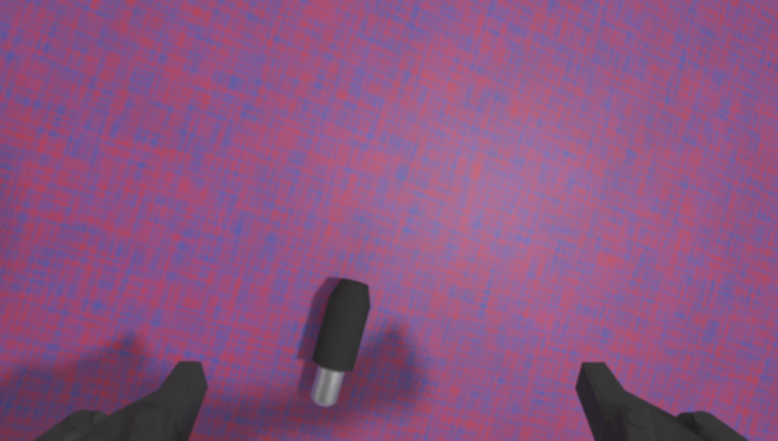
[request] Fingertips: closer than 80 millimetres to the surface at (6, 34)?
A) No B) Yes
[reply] A
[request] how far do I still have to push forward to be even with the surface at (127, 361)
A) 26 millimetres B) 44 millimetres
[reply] A
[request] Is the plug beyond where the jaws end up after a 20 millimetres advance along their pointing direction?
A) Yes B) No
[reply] A
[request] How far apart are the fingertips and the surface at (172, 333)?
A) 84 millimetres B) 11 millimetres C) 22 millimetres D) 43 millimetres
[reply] A
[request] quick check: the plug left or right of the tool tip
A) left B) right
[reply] A
